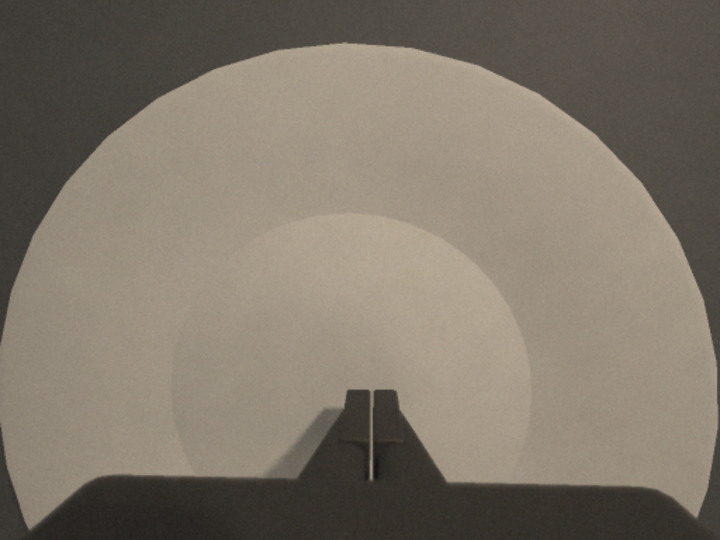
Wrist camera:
The range from the camera to the spot at pixel x=651, y=111 is 14.1 centimetres.
The distance from the spot at pixel x=675, y=149 to the plate near x=356, y=277 is 12.6 centimetres.
Relative to the camera, the plate near x=356, y=277 sits at a depth of 14.6 centimetres.
From the lens, the spot at pixel x=651, y=28 is about 13.9 centimetres away.
The estimated distance from the spot at pixel x=162, y=110 to the spot at pixel x=651, y=28 is 17.3 centimetres.
